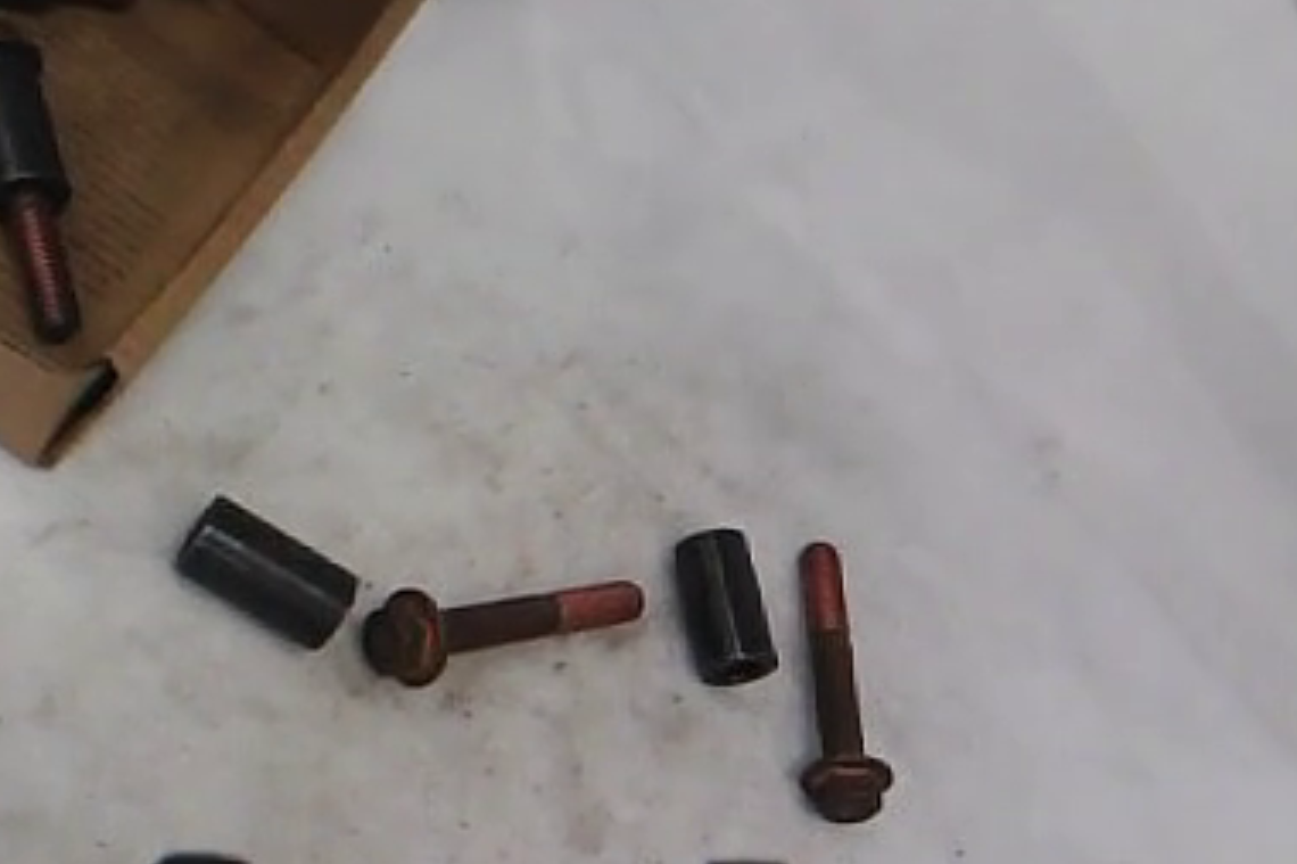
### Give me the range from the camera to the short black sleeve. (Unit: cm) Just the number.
33.0

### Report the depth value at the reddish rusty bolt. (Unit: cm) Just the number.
35.9

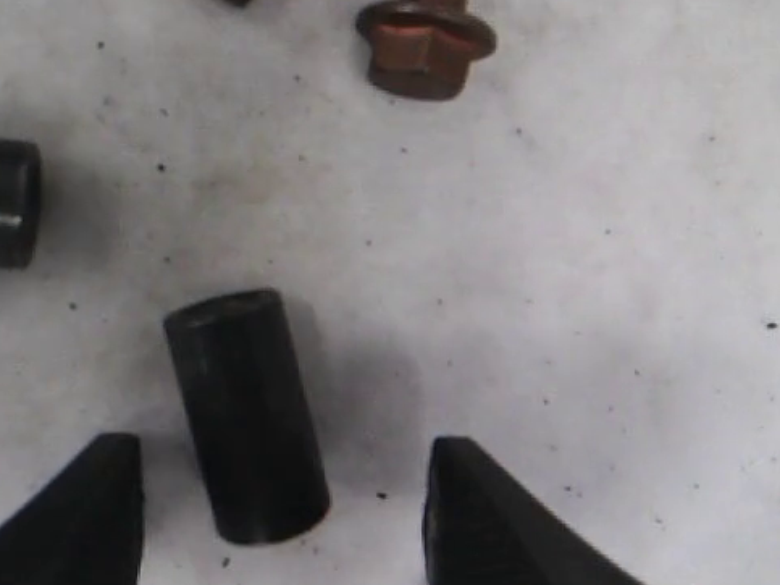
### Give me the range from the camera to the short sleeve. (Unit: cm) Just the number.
11.2

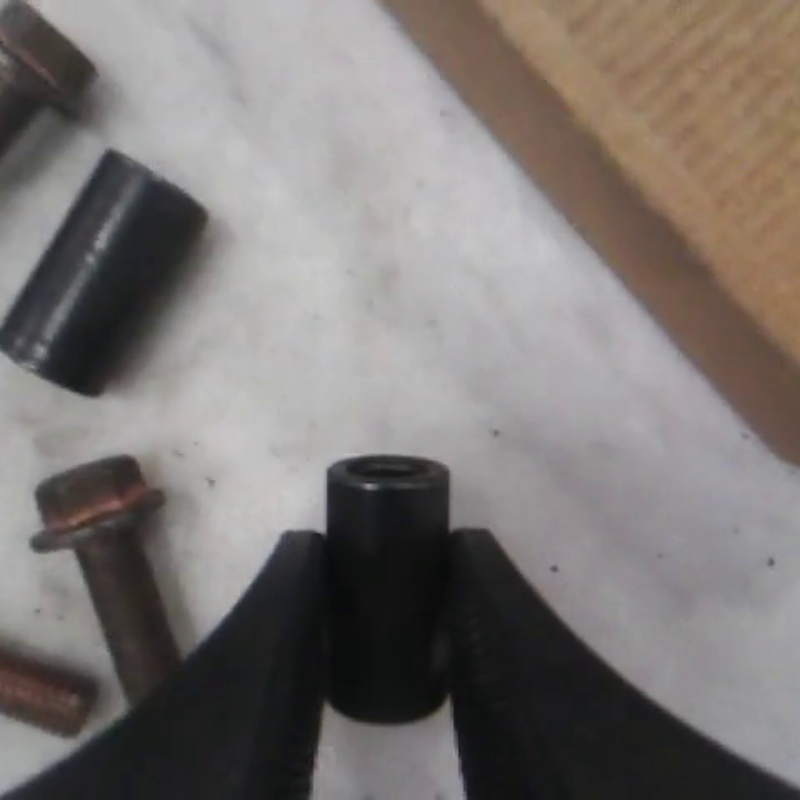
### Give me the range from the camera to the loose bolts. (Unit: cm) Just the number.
11.9

